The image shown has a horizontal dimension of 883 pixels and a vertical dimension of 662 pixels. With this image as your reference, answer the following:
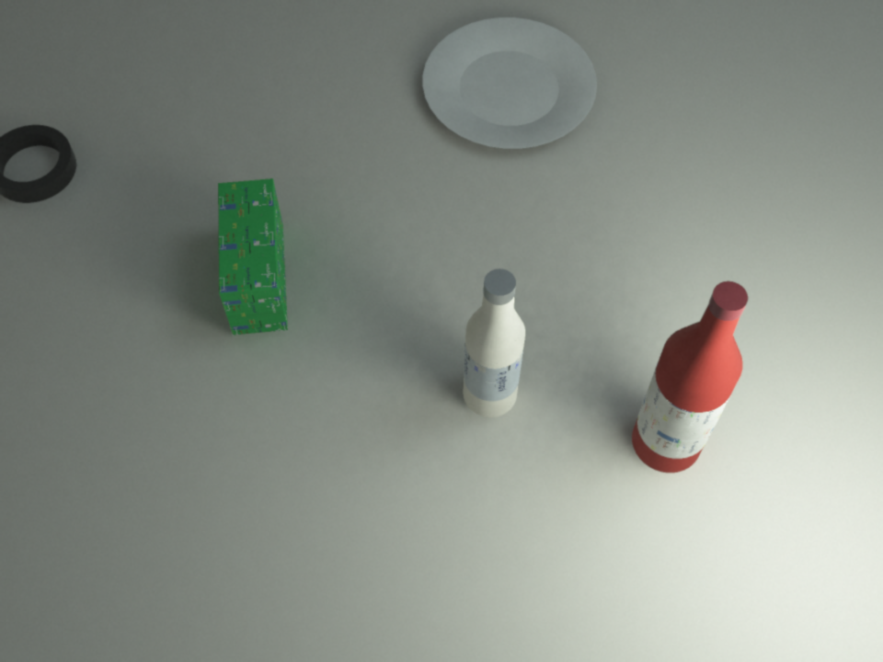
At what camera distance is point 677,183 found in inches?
53.85

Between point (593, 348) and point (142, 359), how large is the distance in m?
0.51

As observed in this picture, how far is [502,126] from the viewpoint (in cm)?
140.7

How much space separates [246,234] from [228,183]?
77 millimetres

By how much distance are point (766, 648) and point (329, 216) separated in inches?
27.42

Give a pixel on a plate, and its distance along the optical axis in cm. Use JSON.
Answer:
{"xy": [510, 83], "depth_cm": 144.5}

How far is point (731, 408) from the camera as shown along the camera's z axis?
1212 millimetres

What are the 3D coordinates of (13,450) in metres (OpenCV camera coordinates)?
(-0.464, 0.130, 1.186)

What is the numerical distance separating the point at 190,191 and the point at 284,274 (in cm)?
18.0

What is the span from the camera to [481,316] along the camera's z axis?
1.07m

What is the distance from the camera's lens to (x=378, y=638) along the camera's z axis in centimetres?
108.6

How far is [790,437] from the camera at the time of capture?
1.20 metres

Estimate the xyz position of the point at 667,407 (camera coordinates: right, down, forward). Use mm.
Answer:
(219, 74, 1060)

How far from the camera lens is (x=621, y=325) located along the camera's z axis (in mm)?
1266

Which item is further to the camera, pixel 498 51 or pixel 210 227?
pixel 498 51

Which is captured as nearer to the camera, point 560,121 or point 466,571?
point 466,571

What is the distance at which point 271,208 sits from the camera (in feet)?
4.04

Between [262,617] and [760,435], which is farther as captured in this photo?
[760,435]
